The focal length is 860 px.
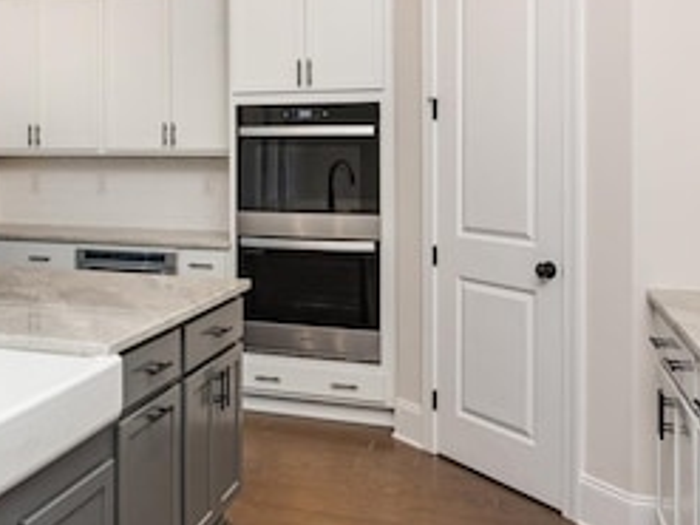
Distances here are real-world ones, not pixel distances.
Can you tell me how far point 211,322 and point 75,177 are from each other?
2932mm

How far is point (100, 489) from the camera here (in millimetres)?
1903

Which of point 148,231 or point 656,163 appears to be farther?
point 148,231

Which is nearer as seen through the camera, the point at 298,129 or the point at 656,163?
the point at 656,163

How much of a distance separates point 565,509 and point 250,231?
6.37 ft

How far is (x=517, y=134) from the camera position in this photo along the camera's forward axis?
3.56m

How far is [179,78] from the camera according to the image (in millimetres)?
4754

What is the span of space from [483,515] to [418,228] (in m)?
1.33

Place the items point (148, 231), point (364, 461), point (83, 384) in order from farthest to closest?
point (148, 231)
point (364, 461)
point (83, 384)

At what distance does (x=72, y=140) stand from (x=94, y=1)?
817mm

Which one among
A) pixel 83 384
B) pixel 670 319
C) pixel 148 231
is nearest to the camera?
pixel 83 384

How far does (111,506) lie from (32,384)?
0.34m

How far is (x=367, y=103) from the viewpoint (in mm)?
4230

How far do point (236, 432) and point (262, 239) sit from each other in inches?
60.8

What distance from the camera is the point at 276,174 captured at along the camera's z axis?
4.36m

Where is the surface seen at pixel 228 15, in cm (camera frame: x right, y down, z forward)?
(-67, -133, 457)

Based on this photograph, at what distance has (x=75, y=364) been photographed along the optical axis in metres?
1.88

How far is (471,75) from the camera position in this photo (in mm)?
3739

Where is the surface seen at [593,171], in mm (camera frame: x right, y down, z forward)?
(834, -326, 3289)

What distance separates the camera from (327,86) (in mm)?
4256

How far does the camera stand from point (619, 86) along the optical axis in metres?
3.19

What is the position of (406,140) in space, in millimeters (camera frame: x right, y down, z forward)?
(236, -572, 4145)

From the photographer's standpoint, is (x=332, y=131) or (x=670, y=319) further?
(x=332, y=131)
